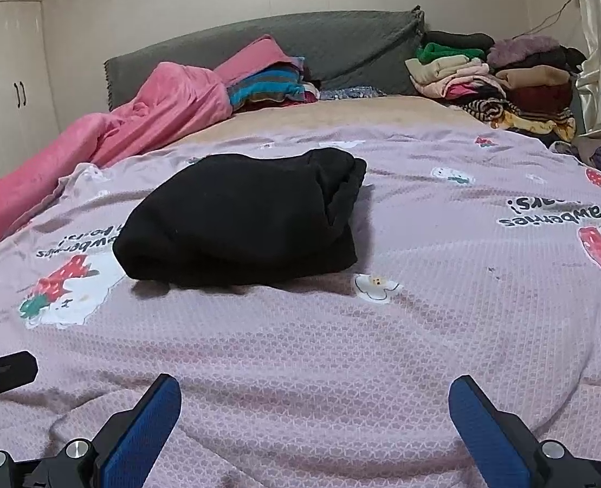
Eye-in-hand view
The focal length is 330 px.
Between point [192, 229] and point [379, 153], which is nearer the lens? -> point [192, 229]
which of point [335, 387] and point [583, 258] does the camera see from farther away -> point [583, 258]
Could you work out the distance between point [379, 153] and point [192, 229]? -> about 410 mm
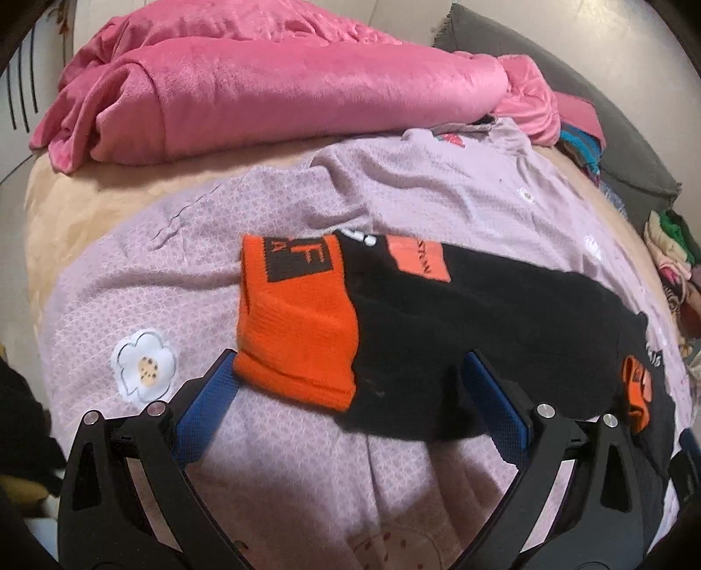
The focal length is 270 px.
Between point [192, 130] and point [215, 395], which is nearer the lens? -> point [215, 395]
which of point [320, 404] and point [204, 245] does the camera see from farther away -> point [204, 245]
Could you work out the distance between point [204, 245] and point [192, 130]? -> about 106 mm
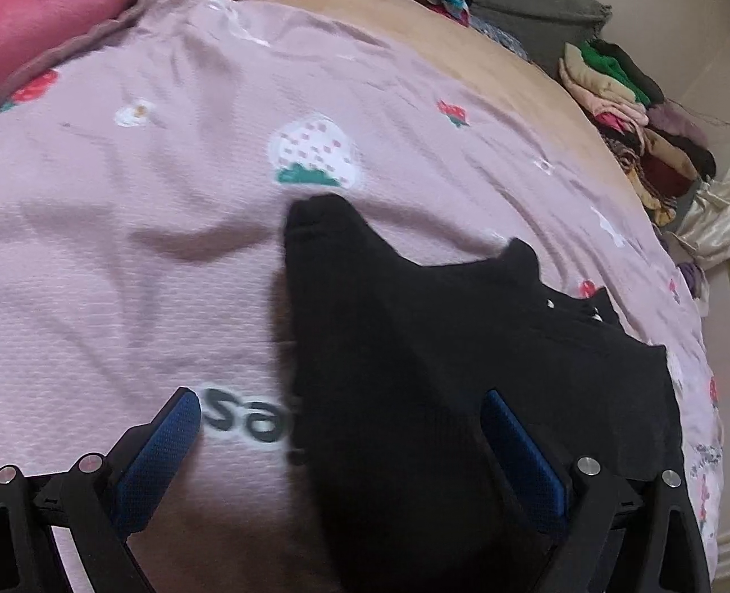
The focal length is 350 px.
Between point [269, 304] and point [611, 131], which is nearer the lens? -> point [269, 304]
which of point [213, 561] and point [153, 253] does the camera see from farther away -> point [153, 253]
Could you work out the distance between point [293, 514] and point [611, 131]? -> about 1739 mm
